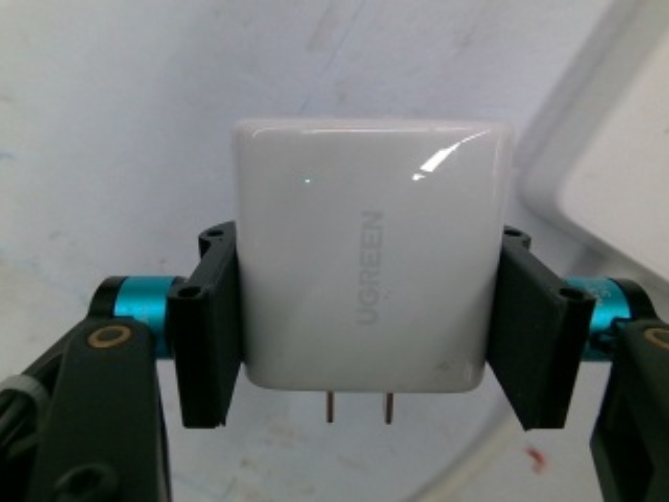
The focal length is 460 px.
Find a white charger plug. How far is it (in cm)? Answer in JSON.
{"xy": [371, 195], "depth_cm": 7.9}
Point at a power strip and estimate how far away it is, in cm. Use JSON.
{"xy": [642, 176], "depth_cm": 13.0}
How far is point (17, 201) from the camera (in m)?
0.173
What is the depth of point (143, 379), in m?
0.062
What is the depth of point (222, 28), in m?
0.156
